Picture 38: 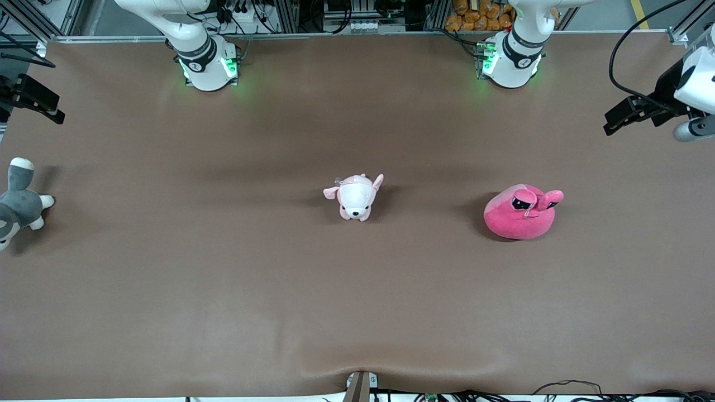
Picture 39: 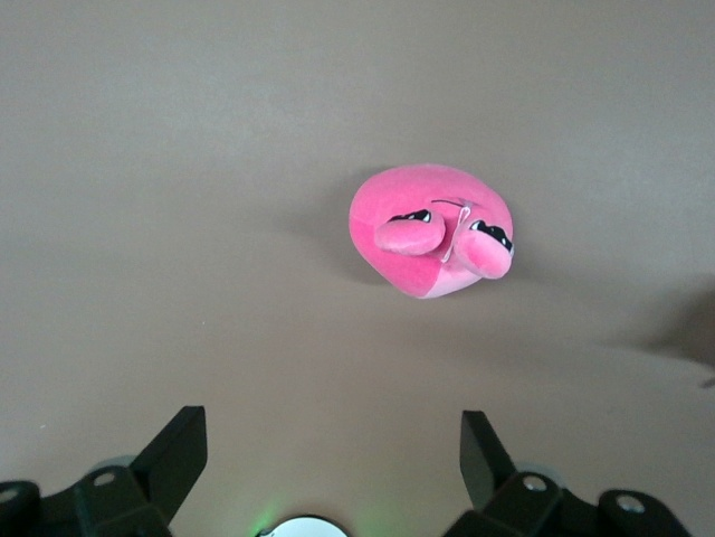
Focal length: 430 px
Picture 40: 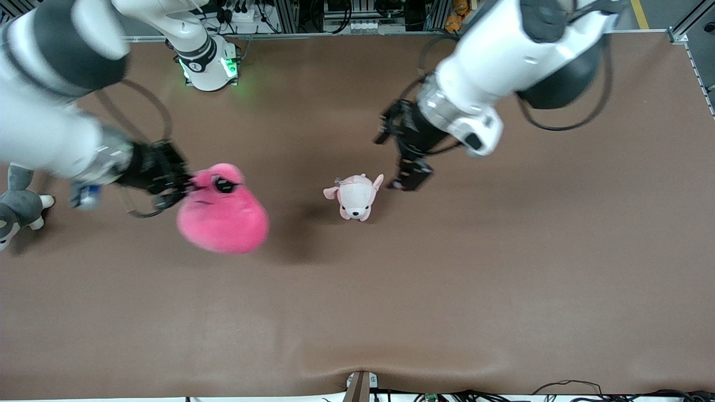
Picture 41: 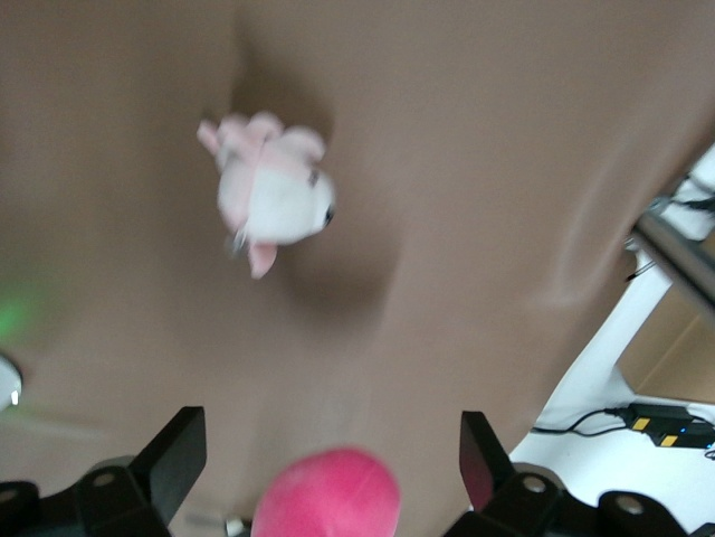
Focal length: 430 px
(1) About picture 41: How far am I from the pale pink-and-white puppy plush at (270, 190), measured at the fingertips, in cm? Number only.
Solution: 28.9
